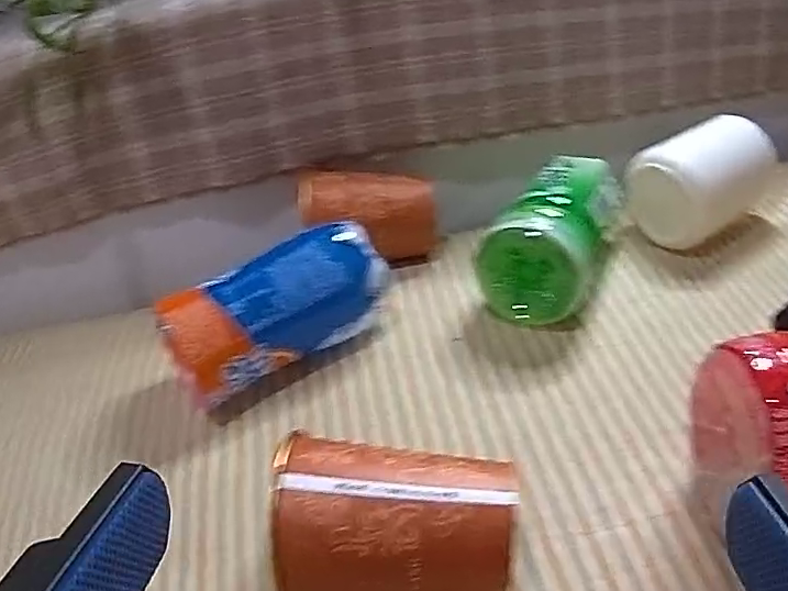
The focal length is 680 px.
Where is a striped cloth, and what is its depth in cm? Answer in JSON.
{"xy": [440, 37], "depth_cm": 41.7}
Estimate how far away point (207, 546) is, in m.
0.272
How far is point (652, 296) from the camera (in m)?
0.397
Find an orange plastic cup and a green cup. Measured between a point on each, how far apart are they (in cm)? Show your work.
Orange plastic cup: pixel (367, 523), depth ≈ 21.6 cm
Green cup: pixel (544, 251), depth ≈ 35.3 cm
Difference across the image ≈ 12.5 cm
Depth difference = 35.3 - 21.6 = 13.7 cm
Distance = √(difference across the image² + depth difference²) = √(12.5² + 13.7²) = 18.5 cm
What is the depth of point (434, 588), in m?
0.221
